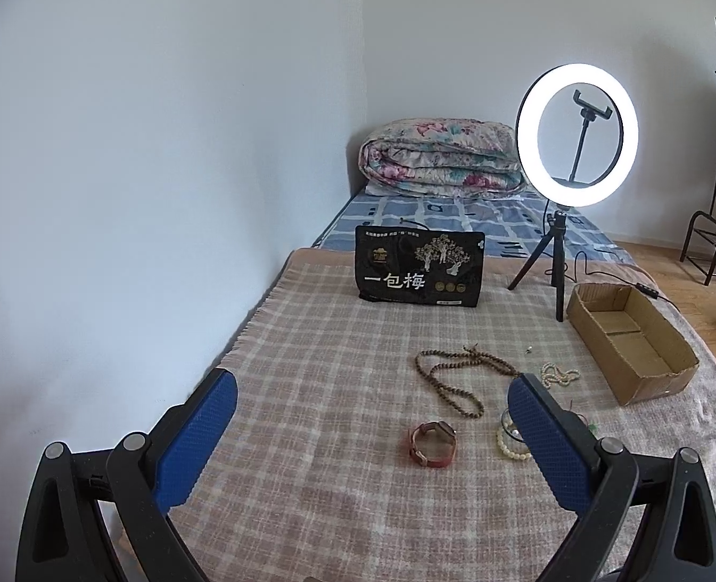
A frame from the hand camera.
1. what's the real distance the spot at (233,217) to the spot at (339,150)
About 29 inches
2. what's the real distance the spot at (538,58) to the spot at (405,59)
About 29 inches
3. what's the real distance the spot at (339,226) to the spot at (338,197)
About 7 inches
4. Tell me the distance between the camera and the spot at (233,217).
About 21 inches
5. Depth check: is the spot at (405,59) in front of the spot at (338,197) from the camera's point of view?
No
6. How far from the camera would you say the spot at (339,226) is?
About 42 inches
7. i need the depth for the spot at (538,58)
About 49 inches
